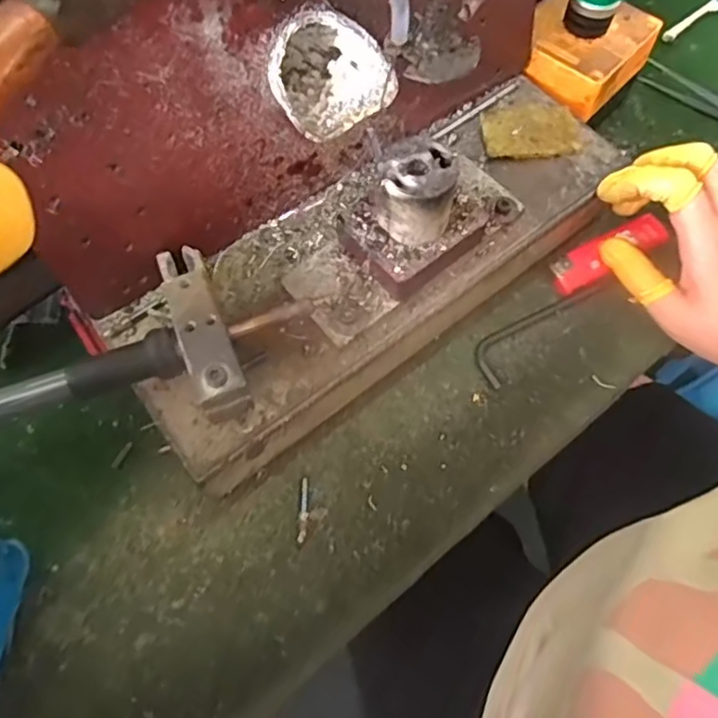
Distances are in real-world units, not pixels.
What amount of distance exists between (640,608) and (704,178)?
0.216m

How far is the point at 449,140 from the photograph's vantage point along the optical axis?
355mm

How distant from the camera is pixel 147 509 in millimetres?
329

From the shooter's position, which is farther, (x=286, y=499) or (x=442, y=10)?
(x=286, y=499)

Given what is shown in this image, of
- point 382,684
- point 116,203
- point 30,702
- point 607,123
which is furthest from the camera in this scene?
point 382,684

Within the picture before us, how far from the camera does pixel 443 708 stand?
0.547m

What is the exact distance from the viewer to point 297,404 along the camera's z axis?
29.8 cm

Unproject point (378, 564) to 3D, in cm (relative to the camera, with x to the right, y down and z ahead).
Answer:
(0.9, 10.0, 31.8)

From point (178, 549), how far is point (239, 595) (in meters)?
0.039

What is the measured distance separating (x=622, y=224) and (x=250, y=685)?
32.6 centimetres

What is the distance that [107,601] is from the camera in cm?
31.4

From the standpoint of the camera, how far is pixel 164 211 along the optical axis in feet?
0.958

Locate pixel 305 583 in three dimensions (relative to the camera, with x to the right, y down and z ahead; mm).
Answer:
(-26, 108, 316)

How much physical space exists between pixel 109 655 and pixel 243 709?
6.8 centimetres

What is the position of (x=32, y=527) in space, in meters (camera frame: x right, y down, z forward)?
(-0.167, 0.084, 0.325)

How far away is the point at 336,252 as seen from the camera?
0.316 m

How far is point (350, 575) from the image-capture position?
1.041 ft

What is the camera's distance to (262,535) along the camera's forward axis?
1.065ft

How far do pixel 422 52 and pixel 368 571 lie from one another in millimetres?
239

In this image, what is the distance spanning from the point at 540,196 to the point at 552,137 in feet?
0.122

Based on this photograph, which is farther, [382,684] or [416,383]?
[382,684]

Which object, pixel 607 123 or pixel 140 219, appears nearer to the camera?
pixel 140 219

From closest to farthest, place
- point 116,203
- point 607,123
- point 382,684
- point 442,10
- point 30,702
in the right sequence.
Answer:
point 442,10
point 116,203
point 30,702
point 607,123
point 382,684
